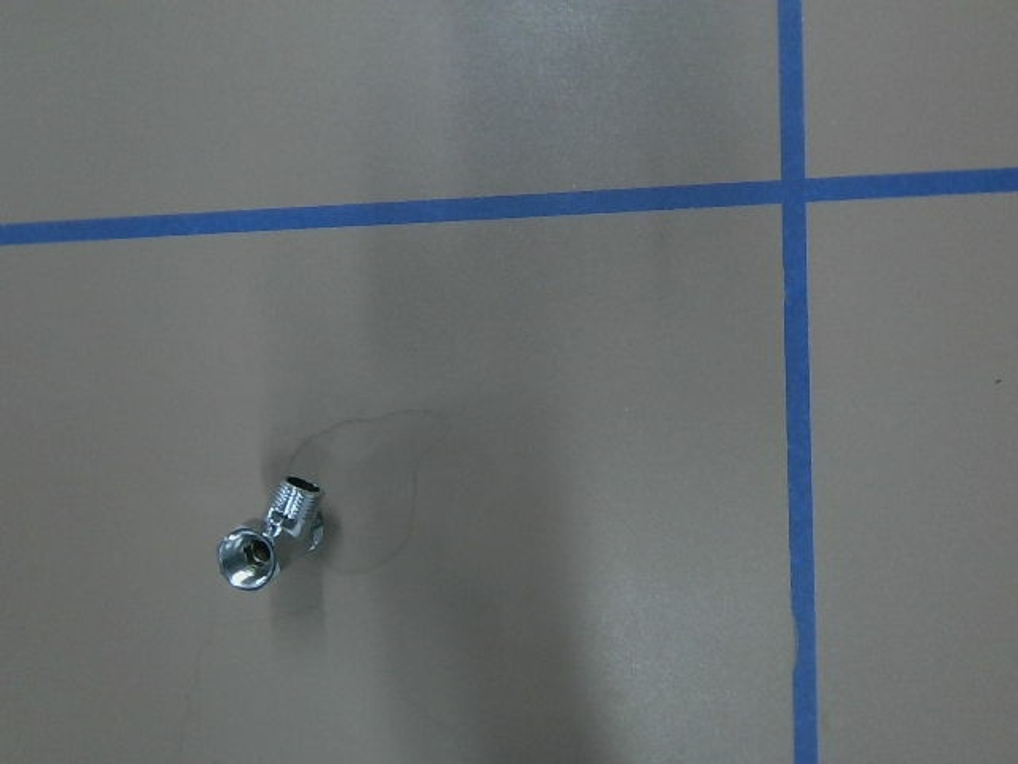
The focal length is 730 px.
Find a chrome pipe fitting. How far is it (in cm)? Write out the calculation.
Pixel: (271, 541)
Endpoints: (229, 582), (322, 491)
Size in the image = sqrt((322 - 229)^2 + (582 - 491)^2) = 130 px
Physical size ≈ 5.0 cm
Depth = focal length * physical size / size in the image = 730 * 5.0 / 130 = 28.1 cm
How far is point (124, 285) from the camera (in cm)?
34.8
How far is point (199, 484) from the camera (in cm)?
34.7
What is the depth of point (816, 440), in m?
0.32
